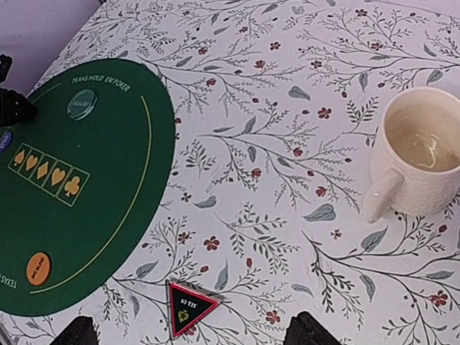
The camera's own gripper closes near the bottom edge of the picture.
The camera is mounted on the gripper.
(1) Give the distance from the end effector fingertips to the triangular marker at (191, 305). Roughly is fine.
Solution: Looks like 26 centimeters.
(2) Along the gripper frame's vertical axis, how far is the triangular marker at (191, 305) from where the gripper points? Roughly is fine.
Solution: Go 19 centimeters down.
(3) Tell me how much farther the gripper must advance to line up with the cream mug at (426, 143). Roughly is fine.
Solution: Around 20 centimeters forward.
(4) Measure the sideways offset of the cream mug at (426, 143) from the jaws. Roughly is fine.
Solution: 24 centimeters right, more or less.
